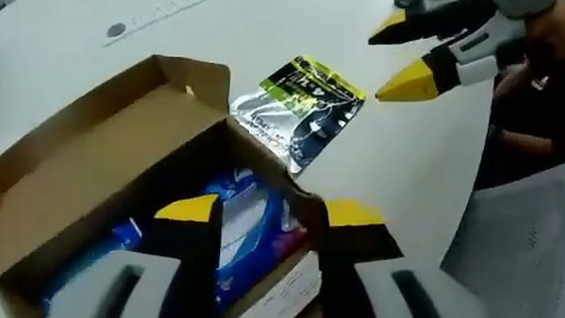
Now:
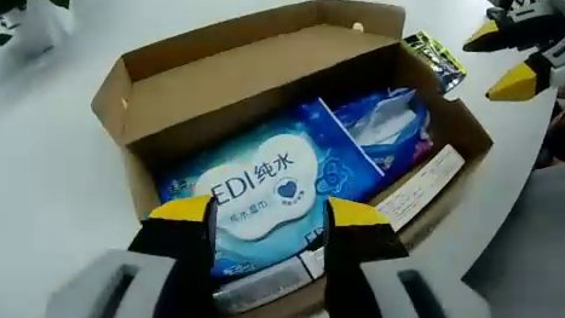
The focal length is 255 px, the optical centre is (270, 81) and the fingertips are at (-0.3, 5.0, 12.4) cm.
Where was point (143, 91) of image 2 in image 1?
[9, 206]
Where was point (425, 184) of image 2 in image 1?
[271, 313]
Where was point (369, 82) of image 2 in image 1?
[214, 164]
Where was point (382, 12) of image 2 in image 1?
[208, 73]
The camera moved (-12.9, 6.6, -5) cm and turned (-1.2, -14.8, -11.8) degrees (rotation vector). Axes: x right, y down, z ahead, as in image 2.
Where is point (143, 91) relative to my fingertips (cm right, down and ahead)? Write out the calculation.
In image 1: (9, 206)
Lens distortion: too large to triangulate
Depth ≈ 25.8 cm
Right of the camera ≈ -14.2 cm
Down from the camera ≈ 1.1 cm
Offset = (right, down, depth) - fingertips = (-14.2, 1.1, 25.8) - (-0.3, 5.0, 12.4) = (-13.9, -3.9, 13.4) cm
If I closed now, would that point be between the fingertips? no
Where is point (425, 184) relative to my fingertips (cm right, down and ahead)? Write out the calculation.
In image 1: (271, 313)
Lens distortion: too large to triangulate
Depth ≈ 17.3 cm
Right of the camera ≈ 13.0 cm
Down from the camera ≈ 8.6 cm
Offset = (right, down, depth) - fingertips = (13.0, 8.6, 17.3) - (-0.3, 5.0, 12.4) = (13.3, 3.6, 4.9) cm
If I closed now, would that point be between the fingertips? no
